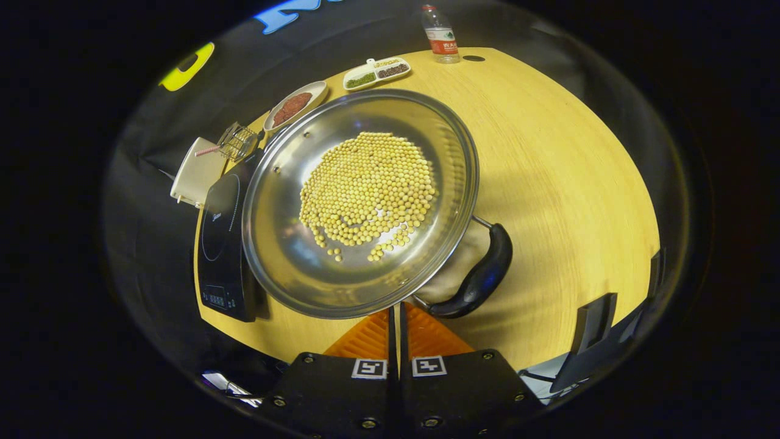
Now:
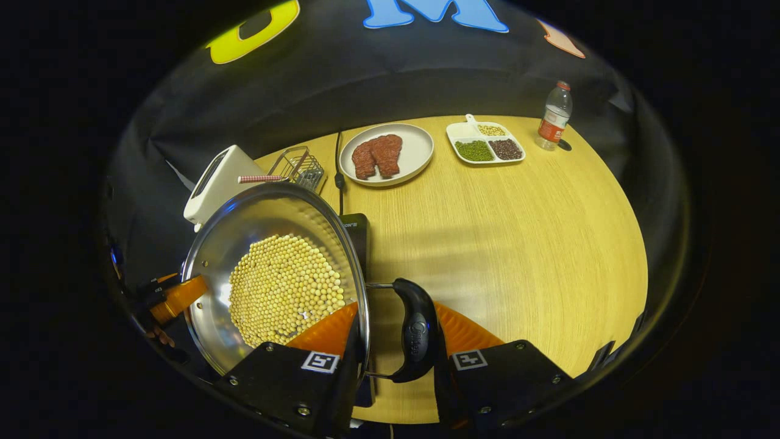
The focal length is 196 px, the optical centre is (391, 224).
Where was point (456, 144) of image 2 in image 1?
[347, 81]
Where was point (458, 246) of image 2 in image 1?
hidden
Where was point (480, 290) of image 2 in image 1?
hidden
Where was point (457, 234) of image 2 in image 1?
hidden
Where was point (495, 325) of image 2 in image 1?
hidden
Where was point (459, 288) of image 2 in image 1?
hidden
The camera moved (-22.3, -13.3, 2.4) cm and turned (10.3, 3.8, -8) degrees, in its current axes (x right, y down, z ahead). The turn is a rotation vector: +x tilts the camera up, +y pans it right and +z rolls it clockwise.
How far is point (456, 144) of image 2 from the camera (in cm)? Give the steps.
Match in image 1: (347, 81)
Lens distortion: too large to triangulate
Depth by eye ≈ 38.3 cm
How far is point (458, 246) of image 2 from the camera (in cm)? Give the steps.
Match in image 1: hidden, so can't triangulate
Depth by eye ≈ 29.2 cm
